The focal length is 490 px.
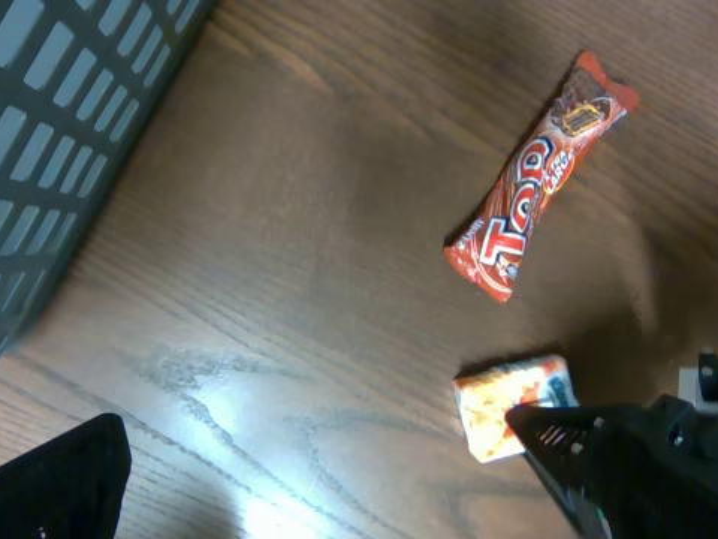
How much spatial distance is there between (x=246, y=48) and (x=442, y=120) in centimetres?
14.5

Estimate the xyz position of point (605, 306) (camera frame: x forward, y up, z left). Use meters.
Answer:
(0.349, -0.026, -0.177)

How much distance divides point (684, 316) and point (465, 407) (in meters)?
0.181

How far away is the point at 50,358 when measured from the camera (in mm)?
323

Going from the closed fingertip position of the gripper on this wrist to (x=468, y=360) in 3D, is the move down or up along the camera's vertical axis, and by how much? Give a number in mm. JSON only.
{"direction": "down", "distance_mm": 30}

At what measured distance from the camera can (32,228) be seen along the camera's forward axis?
0.787ft

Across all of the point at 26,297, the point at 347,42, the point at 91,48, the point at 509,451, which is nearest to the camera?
the point at 91,48

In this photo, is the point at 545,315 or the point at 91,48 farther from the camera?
the point at 545,315

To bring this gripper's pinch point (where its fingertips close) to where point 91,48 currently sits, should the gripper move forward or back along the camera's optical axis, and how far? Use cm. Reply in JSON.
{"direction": "forward", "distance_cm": 11.2}

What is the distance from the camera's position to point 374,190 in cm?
33.9

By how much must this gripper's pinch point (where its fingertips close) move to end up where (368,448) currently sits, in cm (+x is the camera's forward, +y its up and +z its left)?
(24.2, -9.0, -0.8)

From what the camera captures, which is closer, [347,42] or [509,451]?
[509,451]

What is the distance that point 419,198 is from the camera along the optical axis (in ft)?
1.118

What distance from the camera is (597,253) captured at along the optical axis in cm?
34.9

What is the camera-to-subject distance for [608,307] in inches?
13.75

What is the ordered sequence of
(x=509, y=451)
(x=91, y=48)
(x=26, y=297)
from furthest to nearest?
(x=509, y=451) → (x=26, y=297) → (x=91, y=48)

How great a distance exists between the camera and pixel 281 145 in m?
0.335

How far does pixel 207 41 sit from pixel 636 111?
31.0 centimetres

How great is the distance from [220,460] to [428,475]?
0.473ft

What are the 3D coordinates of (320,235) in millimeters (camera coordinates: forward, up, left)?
(336, 23, 26)

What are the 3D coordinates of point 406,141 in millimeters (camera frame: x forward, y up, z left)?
(341, 90, -33)

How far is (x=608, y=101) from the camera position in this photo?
12.98 inches

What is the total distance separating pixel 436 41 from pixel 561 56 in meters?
0.092

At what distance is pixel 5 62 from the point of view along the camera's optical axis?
16.4 centimetres

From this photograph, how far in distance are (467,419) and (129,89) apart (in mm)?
282

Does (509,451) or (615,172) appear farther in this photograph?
(615,172)

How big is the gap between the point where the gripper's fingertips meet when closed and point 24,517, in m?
0.054
